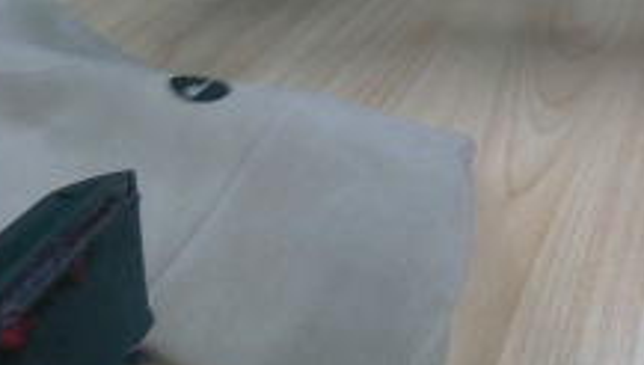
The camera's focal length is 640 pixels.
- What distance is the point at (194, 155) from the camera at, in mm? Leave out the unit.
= 177
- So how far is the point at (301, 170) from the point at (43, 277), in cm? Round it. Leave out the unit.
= 10
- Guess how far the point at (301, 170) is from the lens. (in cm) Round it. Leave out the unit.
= 17
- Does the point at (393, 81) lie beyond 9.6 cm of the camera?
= yes
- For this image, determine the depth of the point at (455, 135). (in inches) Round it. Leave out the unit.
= 8
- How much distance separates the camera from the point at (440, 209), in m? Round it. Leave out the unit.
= 0.16
